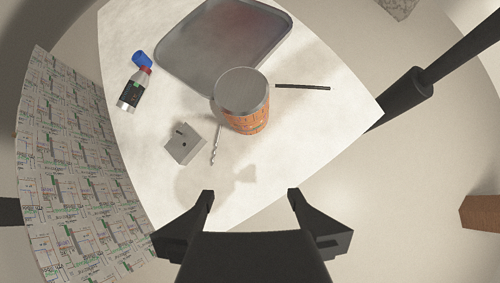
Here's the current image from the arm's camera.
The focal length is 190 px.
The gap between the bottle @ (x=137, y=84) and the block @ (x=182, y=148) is 130 millimetres.
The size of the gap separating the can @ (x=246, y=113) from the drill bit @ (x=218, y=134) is 14 millimetres.
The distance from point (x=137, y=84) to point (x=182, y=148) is 187 millimetres.
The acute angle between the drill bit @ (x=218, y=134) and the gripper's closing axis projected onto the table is 78 deg.
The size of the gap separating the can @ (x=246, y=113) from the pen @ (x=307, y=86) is 32 millimetres.
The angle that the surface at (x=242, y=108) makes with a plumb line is 90 deg.
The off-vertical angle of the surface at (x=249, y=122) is 0 deg.
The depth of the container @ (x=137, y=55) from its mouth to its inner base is 44 millimetres.
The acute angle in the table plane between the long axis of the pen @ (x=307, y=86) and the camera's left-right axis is 2 deg.
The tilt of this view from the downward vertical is 12 deg.
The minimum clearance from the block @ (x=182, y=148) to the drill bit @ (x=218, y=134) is 16 millimetres.
